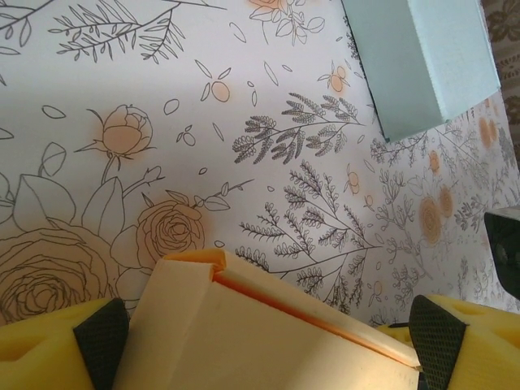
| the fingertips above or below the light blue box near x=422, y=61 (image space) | Below |
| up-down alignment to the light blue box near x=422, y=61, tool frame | 0.062 m up |
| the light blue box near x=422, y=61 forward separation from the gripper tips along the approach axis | 0.137 m |
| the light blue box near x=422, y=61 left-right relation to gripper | Right |
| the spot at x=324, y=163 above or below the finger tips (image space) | Above |
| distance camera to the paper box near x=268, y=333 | 0.080 m |
